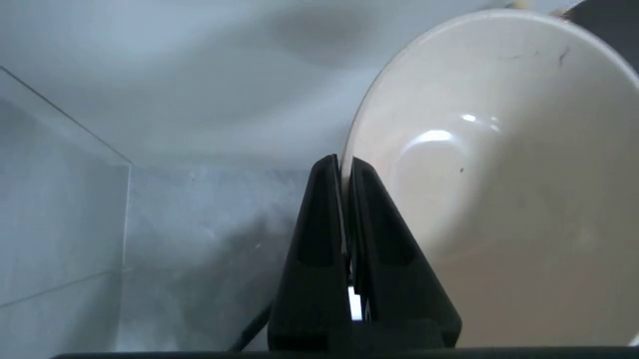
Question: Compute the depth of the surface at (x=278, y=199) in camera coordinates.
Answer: 73.2 cm

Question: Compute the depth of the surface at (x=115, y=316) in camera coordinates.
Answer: 64.0 cm

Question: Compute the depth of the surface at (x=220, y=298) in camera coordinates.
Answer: 71.3 cm

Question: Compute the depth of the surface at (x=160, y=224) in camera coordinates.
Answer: 68.0 cm

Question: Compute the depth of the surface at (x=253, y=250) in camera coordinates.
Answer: 73.0 cm

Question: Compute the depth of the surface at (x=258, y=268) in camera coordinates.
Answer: 73.4 cm

